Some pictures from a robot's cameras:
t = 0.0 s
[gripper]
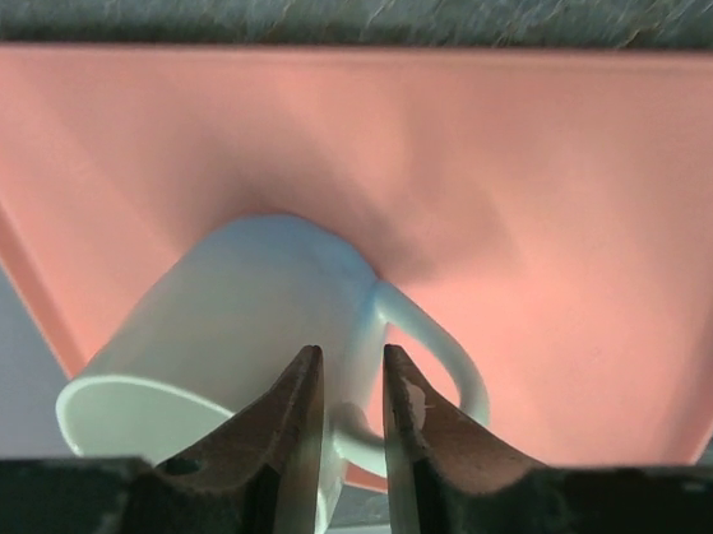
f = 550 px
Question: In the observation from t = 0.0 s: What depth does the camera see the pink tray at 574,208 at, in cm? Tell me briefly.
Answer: Roughly 17.1 centimeters from the viewpoint.

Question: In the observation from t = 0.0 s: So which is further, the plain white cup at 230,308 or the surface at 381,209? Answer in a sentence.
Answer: The surface at 381,209 is further away.

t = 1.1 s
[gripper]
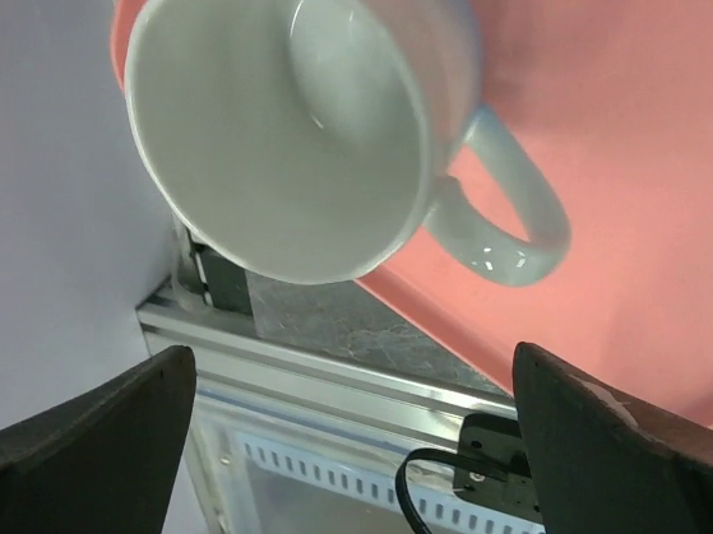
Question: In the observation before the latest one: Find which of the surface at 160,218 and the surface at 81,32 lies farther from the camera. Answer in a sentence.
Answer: That would be the surface at 160,218.

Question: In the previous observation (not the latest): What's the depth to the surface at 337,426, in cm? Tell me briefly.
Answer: Around 14.8 centimeters.

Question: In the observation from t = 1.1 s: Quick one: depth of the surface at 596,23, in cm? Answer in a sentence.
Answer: I'd say 17.9 centimeters.

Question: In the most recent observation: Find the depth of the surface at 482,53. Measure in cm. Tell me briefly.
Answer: 19.5 centimeters from the camera.

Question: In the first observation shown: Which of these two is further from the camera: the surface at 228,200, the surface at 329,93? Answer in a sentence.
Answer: The surface at 228,200 is deeper.

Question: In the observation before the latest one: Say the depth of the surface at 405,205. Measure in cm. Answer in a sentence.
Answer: It's about 18.9 centimeters away.

